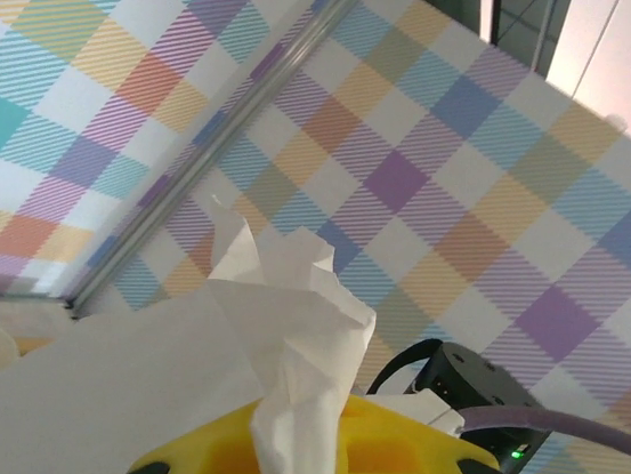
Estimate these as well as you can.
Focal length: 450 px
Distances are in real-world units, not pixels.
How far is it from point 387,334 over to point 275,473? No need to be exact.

Approximately 748 mm.

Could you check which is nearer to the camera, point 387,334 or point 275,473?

It's point 275,473.

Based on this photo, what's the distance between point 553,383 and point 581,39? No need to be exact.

Best guess: 2284 mm.

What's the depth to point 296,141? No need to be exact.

About 893 mm.

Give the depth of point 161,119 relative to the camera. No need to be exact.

Maybe 808 mm.

